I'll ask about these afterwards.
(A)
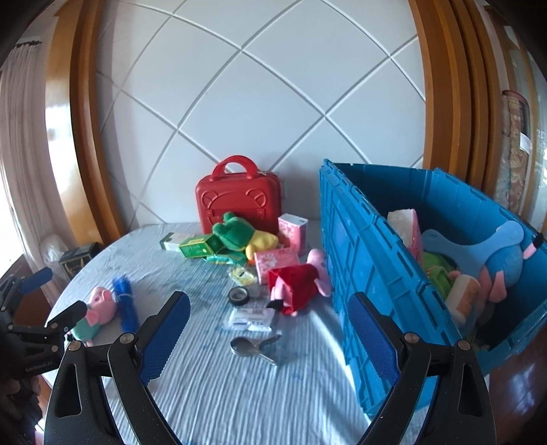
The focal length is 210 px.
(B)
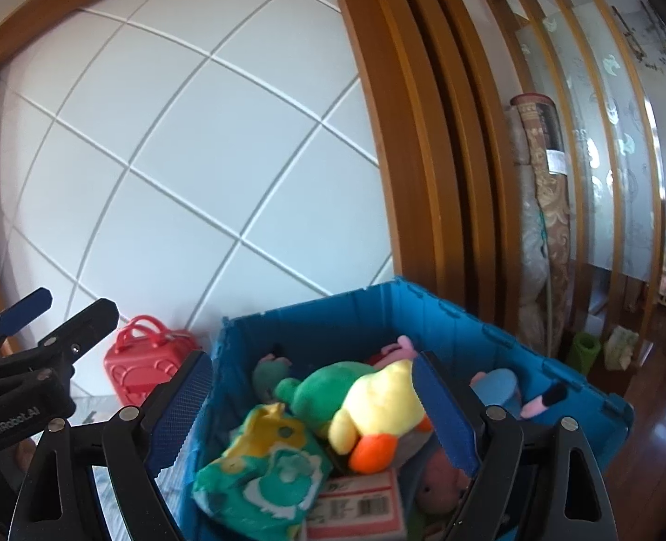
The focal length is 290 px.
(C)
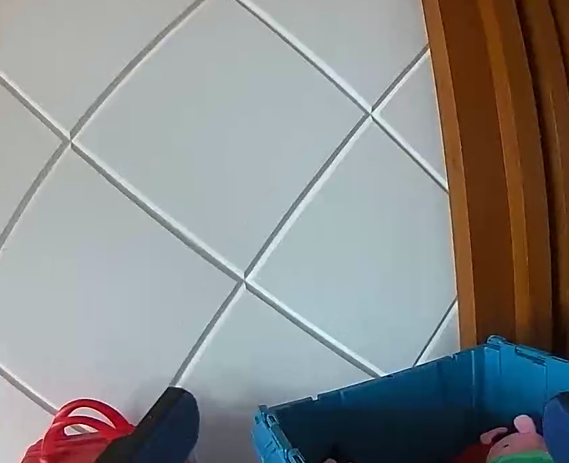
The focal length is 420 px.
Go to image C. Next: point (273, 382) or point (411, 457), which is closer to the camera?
Point (411, 457).
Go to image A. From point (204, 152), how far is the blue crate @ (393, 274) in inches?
Approximately 32.1 inches.
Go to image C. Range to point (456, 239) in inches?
Approximately 31.4 inches.
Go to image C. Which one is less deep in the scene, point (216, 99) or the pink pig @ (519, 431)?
The pink pig @ (519, 431).
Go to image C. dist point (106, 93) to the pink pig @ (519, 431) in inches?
Approximately 34.4 inches.
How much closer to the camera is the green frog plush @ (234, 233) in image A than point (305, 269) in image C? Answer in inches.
7.2 inches.
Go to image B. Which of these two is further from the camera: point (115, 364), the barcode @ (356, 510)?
Point (115, 364).
